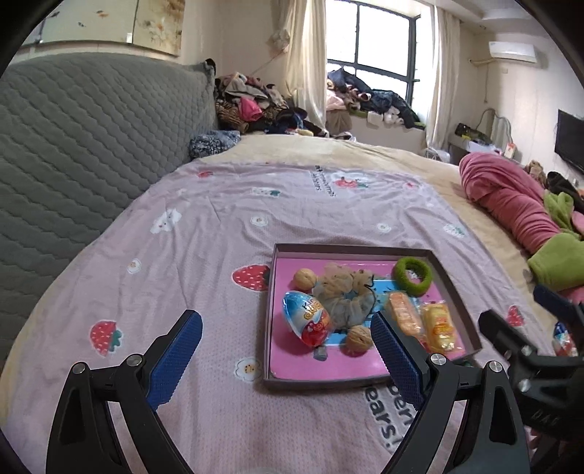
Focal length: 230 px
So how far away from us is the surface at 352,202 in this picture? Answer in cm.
54.9cm
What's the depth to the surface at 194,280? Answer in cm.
33.5cm
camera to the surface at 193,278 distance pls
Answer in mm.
337mm
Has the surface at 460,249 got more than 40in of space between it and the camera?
no
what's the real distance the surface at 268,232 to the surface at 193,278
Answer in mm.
171mm
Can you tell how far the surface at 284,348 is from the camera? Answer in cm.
25.9cm
